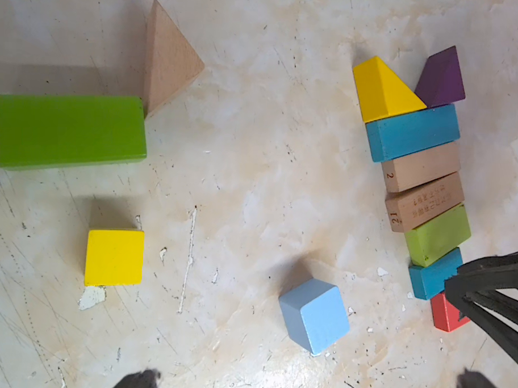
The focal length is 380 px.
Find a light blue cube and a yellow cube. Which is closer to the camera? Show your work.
Light blue cube: at (312, 317), depth ≈ 23.0 cm
Yellow cube: at (113, 258), depth ≈ 18.3 cm
Depths: 18.3 < 23.0
Answer: yellow cube
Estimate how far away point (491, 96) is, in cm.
37.9
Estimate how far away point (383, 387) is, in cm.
29.2
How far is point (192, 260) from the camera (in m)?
0.227
